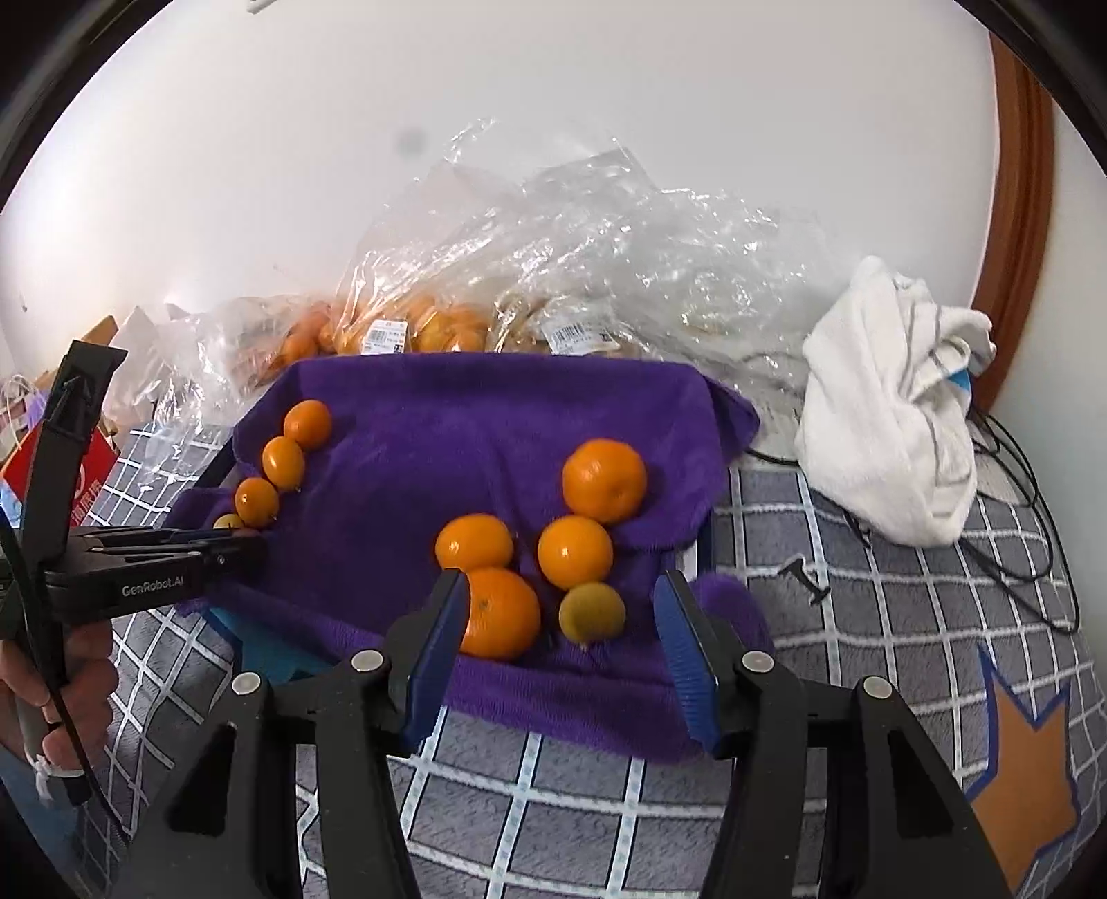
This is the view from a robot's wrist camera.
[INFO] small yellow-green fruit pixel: (592, 610)
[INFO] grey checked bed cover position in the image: (865, 623)
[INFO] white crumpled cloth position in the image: (893, 402)
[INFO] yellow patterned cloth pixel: Not in view.
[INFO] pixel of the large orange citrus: (500, 613)
